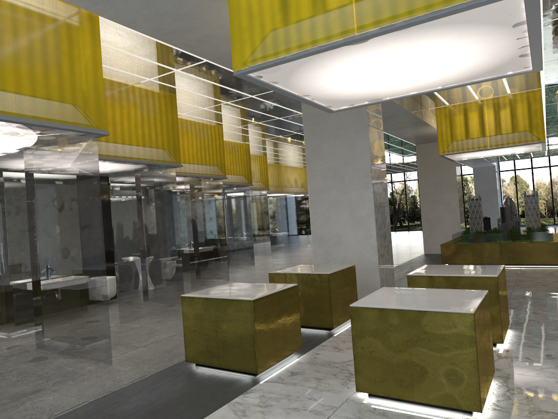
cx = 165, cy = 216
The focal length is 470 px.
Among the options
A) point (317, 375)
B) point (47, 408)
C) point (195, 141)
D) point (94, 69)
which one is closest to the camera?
point (47, 408)

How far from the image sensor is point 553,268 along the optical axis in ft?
50.3

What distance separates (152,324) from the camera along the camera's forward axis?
10694mm

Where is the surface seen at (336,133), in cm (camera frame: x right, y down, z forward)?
(431, -208, 1173)

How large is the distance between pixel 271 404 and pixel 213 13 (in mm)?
5484

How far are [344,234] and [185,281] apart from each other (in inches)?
309

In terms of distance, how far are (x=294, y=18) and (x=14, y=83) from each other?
383 cm

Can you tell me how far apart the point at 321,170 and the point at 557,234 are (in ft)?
45.2

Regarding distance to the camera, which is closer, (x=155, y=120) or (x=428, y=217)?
(x=155, y=120)

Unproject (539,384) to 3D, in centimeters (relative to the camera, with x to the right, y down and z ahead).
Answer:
(463, 208, 577)

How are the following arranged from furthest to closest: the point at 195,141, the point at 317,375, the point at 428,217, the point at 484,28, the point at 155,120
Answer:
1. the point at 428,217
2. the point at 195,141
3. the point at 155,120
4. the point at 317,375
5. the point at 484,28

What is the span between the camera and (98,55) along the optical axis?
310 inches

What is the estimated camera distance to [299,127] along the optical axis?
19154 mm

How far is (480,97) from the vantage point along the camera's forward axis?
16.0 metres

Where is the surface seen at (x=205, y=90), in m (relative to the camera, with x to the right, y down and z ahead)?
(1.11, -3.48, 12.89)

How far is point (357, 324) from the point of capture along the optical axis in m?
5.64

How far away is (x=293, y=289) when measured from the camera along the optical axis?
7.59m

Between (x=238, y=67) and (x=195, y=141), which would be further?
(x=195, y=141)

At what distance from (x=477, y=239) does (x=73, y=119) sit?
16338 millimetres

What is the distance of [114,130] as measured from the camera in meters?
11.1

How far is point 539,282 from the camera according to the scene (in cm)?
1280

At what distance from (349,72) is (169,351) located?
17.8 ft

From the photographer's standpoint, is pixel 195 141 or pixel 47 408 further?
pixel 195 141
